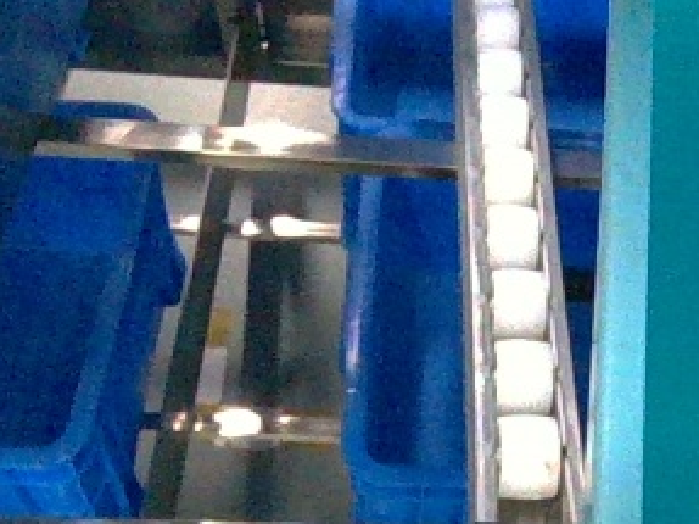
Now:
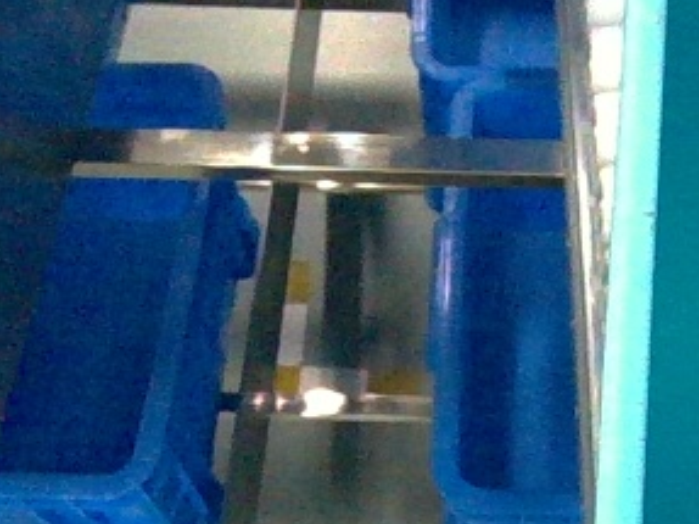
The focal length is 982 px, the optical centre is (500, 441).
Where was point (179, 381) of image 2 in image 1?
[109, 371]
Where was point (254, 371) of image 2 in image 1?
[176, 395]
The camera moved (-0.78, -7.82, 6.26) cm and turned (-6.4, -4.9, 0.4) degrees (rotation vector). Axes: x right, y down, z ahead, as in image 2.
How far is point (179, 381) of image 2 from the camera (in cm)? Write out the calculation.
In image 1: (109, 371)
Lens distortion: small
Corrected for the turn = (109, 371) rotated by (6.4, 4.9, -0.4) degrees = (198, 266)
Shift in y = 266 - 381 = -115 px
Pixels from centre = 266 - 441 = -175 px
Depth = (focal length × move down - pixels from centre × move ahead) / shift = (982 × (-7.82) - (-175) × 6.26) / (-115) = (-7679.24 - (-1095.5)) / (-115) = -6583.74 / (-115) = 57.2 cm
